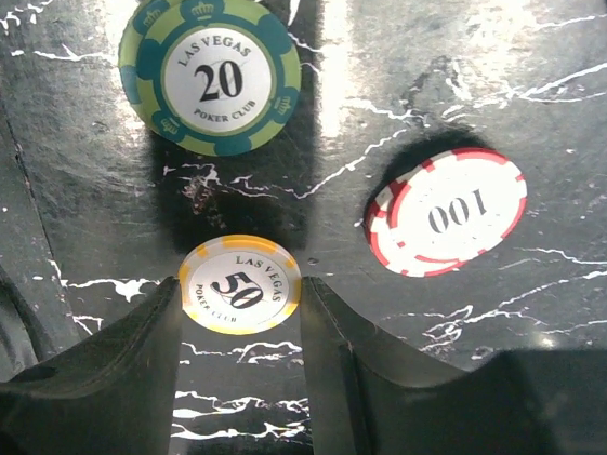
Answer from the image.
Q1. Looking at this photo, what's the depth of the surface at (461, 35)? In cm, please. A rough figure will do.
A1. Estimated at 12cm.

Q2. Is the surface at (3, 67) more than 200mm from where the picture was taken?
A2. nope

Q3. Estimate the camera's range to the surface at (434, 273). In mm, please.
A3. Roughly 164mm from the viewpoint.

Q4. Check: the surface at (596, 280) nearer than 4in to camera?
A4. nope

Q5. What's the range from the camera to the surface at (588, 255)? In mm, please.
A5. Roughly 178mm.

